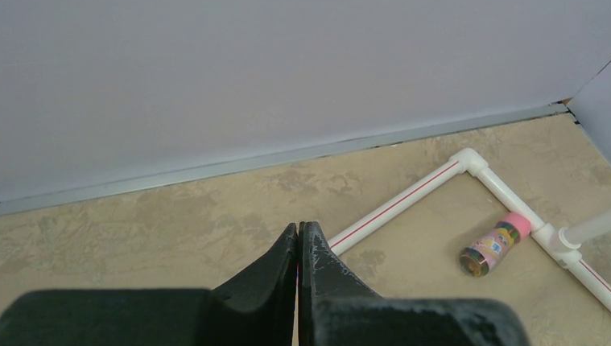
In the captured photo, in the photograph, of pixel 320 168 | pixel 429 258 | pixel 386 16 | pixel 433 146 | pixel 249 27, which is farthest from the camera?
pixel 433 146

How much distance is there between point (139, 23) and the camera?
347 mm

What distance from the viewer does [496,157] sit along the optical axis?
24.07 inches

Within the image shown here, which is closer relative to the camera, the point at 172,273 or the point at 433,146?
the point at 172,273

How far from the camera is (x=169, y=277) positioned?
1.515ft

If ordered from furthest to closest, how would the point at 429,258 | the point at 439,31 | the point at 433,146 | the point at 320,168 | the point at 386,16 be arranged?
the point at 433,146
the point at 320,168
the point at 429,258
the point at 439,31
the point at 386,16

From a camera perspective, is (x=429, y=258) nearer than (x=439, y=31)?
No

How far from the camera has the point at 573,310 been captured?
0.477 m

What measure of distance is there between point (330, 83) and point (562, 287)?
458 mm

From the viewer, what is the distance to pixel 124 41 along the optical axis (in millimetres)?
359

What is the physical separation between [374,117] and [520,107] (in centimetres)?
35.3

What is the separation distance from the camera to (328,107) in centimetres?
53.0

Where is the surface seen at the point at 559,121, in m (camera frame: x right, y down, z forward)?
(0.520, -0.106, 0.674)

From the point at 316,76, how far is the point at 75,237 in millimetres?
393

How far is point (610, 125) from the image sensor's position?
0.662m

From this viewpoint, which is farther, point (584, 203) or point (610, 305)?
point (584, 203)

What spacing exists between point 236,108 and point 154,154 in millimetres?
144

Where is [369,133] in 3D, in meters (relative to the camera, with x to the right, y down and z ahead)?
(0.116, -0.071, 0.615)

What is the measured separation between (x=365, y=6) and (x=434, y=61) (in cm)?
16.6

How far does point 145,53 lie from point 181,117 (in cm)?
10.8

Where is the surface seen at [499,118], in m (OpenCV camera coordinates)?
(0.388, -0.108, 0.667)

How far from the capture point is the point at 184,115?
1.531 feet

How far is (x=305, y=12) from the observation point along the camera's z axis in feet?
1.256
